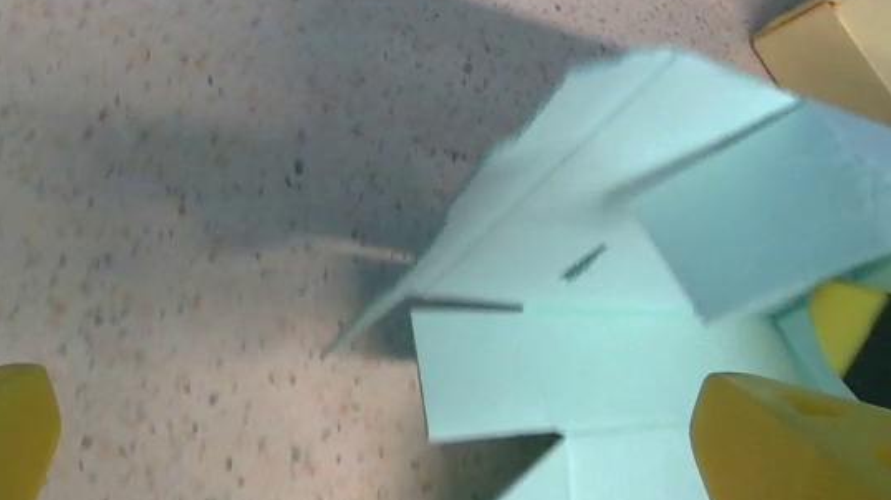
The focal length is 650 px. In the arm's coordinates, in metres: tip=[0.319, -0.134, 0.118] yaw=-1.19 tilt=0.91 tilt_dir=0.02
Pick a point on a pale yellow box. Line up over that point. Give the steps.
Pale yellow box: at (825, 50)
Spot straight below the gripper: (220, 402)
Offset right in the image ≈ 0.269 m
Offset up in the image ≈ 0.160 m
Image right, in the arm's axes = (cos(yaw), sin(yaw)) = (cos(-1.19), sin(-1.19)) = (0.372, -0.928)
Image up, in the arm's axes = (-sin(yaw), cos(yaw)) = (0.928, 0.372)
Move = offset right * image right + offset up * image up = 0.269 * (0.372, -0.928) + 0.160 * (0.928, 0.372) = (0.249, -0.190) m
Goal = tip + move = (0.319, -0.134) + (0.249, -0.190) = (0.568, -0.324) m
Length of the move = sqrt(0.249^2 + (-0.190)^2) = 0.313 m
Lined up already (within 0.02 m)? 0.313 >= 0.02, so no
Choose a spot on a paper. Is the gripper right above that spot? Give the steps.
Paper: at (635, 249)
Spot straight below the gripper: (220, 402)
Offset right in the image ≈ 0.105 m
Offset up in the image ≈ 0.043 m
Image right, in the arm's axes = (cos(yaw), sin(yaw)) = (cos(-1.19), sin(-1.19)) = (0.372, -0.928)
Image up, in the arm's axes = (-sin(yaw), cos(yaw)) = (0.928, 0.372)
Move = offset right * image right + offset up * image up = 0.105 * (0.372, -0.928) + 0.043 * (0.928, 0.372) = (0.079, -0.081) m
Goal = tip + move = (0.319, -0.134) + (0.079, -0.081) = (0.398, -0.215) m
Length of the move = sqrt(0.079^2 + (-0.081)^2) = 0.113 m
Lined up (within 0.02 m)? 0.113 >= 0.02, so no
